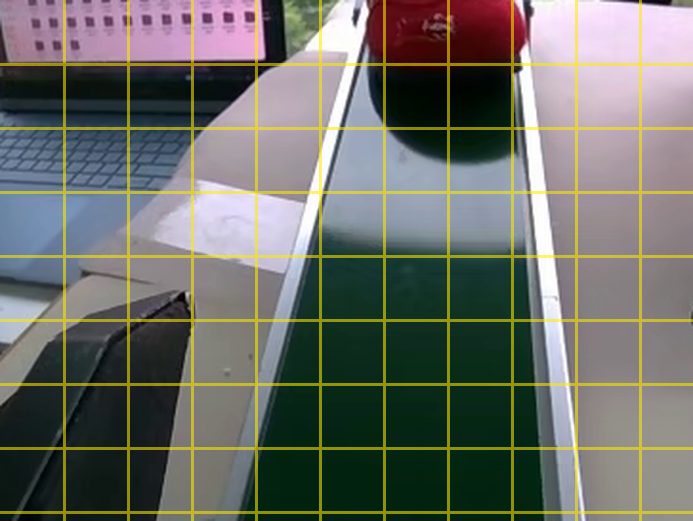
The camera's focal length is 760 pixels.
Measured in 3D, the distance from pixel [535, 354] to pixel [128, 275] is 0.253 m.
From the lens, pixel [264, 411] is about 0.228 m away.
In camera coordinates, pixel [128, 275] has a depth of 0.408 m.
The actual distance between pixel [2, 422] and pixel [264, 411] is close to 0.162 m.
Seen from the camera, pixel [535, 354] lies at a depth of 0.224 m.
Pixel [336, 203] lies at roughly 0.309 m from the camera.
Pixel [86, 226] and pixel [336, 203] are 0.335 m apart.
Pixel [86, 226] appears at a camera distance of 0.583 m.
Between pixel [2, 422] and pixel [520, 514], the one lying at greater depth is pixel [520, 514].
